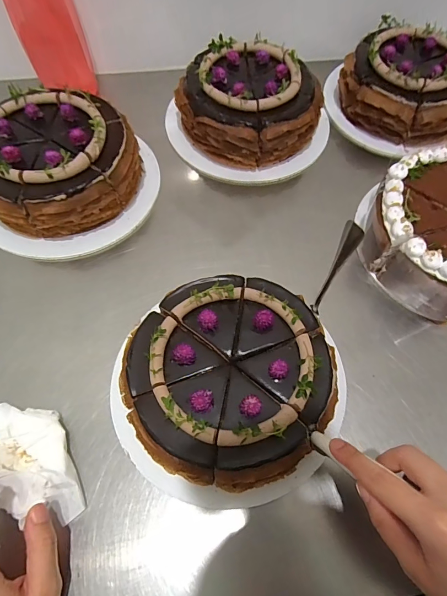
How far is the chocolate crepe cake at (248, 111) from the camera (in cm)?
44.8
